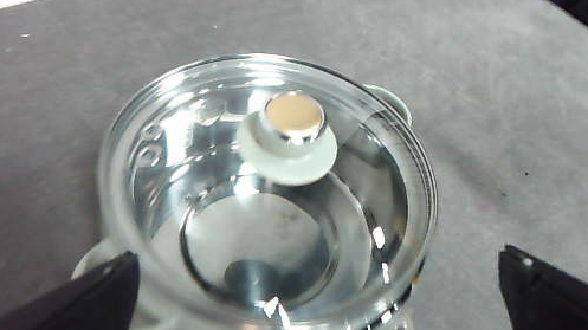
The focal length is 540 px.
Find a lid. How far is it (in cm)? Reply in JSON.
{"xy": [270, 193], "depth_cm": 51.8}
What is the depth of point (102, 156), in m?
0.37
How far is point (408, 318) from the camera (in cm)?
38.5
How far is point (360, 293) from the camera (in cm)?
35.6
